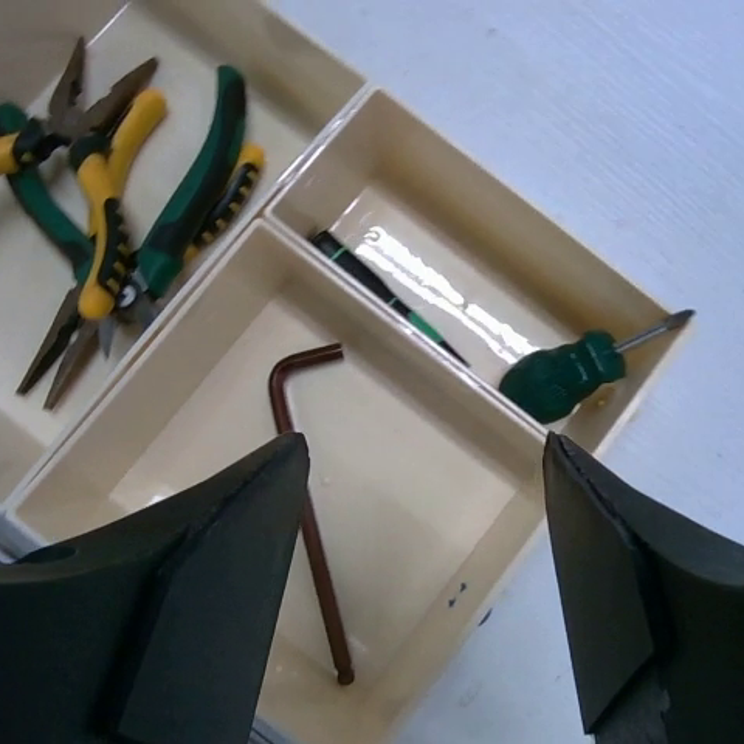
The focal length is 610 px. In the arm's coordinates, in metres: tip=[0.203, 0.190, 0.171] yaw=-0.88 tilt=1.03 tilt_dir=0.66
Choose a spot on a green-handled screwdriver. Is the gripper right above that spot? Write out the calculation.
Green-handled screwdriver: pixel (574, 374)
Spot straight below the gripper: (423, 458)
Error right in the picture ≈ 0.065 m
Error up in the picture ≈ 0.036 m
Picture right, in the arm's axes = (cos(yaw), sin(yaw)) = (cos(-0.88), sin(-0.88)) = (0.637, -0.771)
Picture up, in the arm's axes = (-sin(yaw), cos(yaw)) = (0.771, 0.637)
Move = error right × picture right + error up × picture up = 0.065 × (0.637, -0.771) + 0.036 × (0.771, 0.637) = (0.069, -0.027) m
New position = tip + move = (0.203, 0.190) + (0.069, -0.027) = (0.272, 0.163) m
Length of the move = √(0.069² + (-0.027)²) = 0.074 m
Lined up (within 0.02 m)? 0.074 ≥ 0.02, so no
